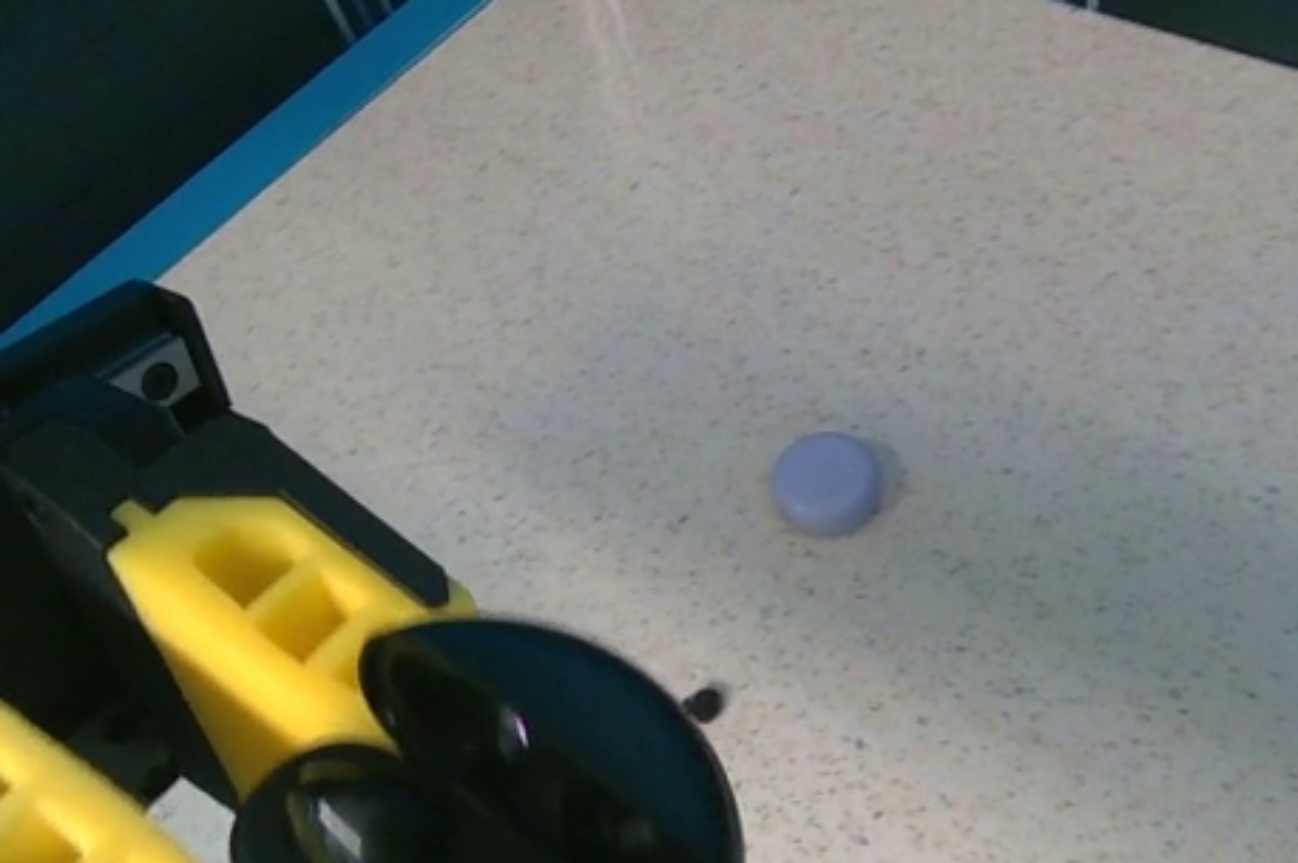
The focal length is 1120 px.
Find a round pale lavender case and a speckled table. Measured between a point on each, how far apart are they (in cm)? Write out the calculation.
Round pale lavender case: pixel (827, 481), depth ≈ 49.0 cm
Speckled table: pixel (1239, 407), depth ≈ 49.4 cm
Offset across the image ≈ 18.7 cm
Depth offset = 49.4 - 49.0 = 0.4 cm
Straight-line distance = sqrt(offset across the image^2 + depth offset^2) = sqrt(18.7^2 + 0.4^2) = 18.7 cm
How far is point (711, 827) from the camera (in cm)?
10.5
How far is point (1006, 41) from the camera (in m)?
0.652
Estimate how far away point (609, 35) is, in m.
0.726
